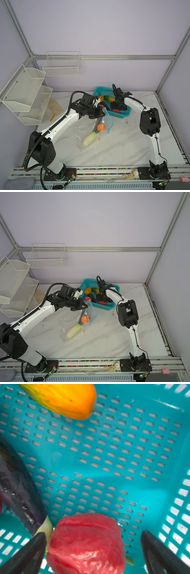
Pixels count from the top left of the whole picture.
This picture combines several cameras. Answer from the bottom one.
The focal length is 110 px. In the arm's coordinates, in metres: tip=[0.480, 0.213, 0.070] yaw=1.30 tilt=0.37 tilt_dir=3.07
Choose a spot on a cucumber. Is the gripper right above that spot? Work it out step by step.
Cucumber: at (63, 398)
Going straight down, the gripper lands at: (92, 528)
Error right in the image ≈ -0.022 m
Error up in the image ≈ 0.107 m
Image right, in the arm's axes = (cos(yaw), sin(yaw)) = (cos(1.30), sin(1.30)) = (0.267, 0.964)
Image up, in the arm's axes = (-sin(yaw), cos(yaw)) = (-0.964, 0.267)
Move = error right × image right + error up × image up = -0.022 × (0.267, 0.964) + 0.107 × (-0.964, 0.267) = (-0.109, 0.007) m
New position = tip + move = (0.480, 0.213) + (-0.109, 0.007) = (0.371, 0.220) m
Distance to move = √((-0.109)² + 0.007²) = 0.109 m
Lined up (within 0.02 m)? 0.109 ≥ 0.02, so no
